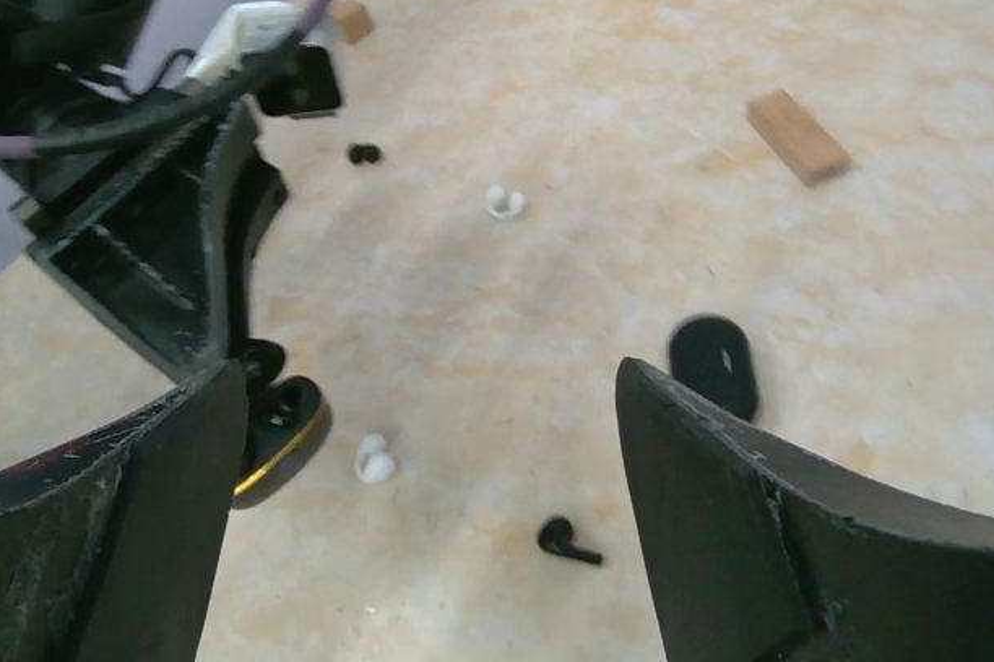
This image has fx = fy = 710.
Q: side-to-side offset of the small black earbud at 557,531 from fingertips
Measure in mm.
A: 54 millimetres right
Q: Looking at the image, is the block at 782,122 situated on the gripper's left or right?
A: Right
Q: how far forward must the claw go to be level with the small black earbud at 557,531
Measure in mm.
A: 40 millimetres
Q: fingertips to the block at 782,122, forward component along the gripper's pointing direction only, in mm?
A: 275 millimetres
